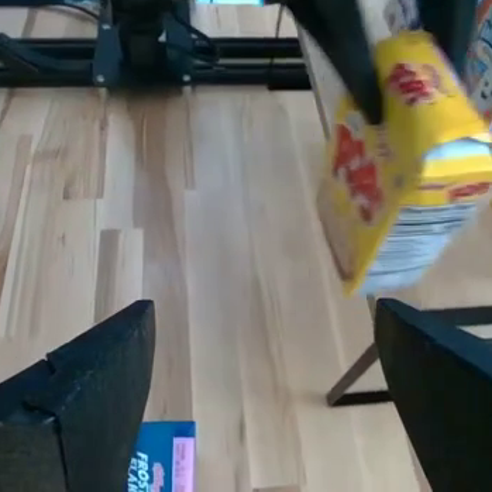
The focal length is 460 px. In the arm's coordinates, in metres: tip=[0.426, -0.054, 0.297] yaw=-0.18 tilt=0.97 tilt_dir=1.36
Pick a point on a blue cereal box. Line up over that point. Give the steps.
Blue cereal box: pixel (167, 451)
Where the gripper would land: (222, 484)
Gap right in the image ≈ -0.036 m
Gap up in the image ≈ 0.002 m
Image right, in the arm's axes = (cos(yaw), sin(yaw)) = (cos(-0.18), sin(-0.18)) = (0.984, -0.179)
Image up, in the arm's axes = (-sin(yaw), cos(yaw)) = (0.179, 0.984)
Move = gap right × image right + gap up × image up = -0.036 × (0.984, -0.179) + 0.002 × (0.179, 0.984) = (-0.035, 0.008) m
Goal = tip + move = (0.426, -0.054) + (-0.035, 0.008) = (0.391, -0.046) m
Length of the move = √((-0.035)² + 0.008²) = 0.036 m
Lined up to begin with (within 0.02 m)? 0.036 ≥ 0.02, so no
